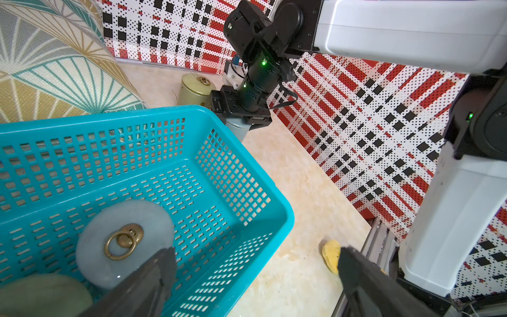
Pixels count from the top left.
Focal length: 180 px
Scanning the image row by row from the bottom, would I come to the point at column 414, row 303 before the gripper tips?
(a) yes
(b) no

(a) yes

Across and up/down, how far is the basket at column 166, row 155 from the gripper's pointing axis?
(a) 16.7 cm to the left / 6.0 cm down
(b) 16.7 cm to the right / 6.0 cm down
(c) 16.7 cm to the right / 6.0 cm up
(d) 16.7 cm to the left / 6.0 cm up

(a) 16.7 cm to the left / 6.0 cm down

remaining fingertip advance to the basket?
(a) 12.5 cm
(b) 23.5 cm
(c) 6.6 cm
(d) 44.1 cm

(b) 23.5 cm

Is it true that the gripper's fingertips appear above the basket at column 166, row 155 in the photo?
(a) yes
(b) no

(b) no

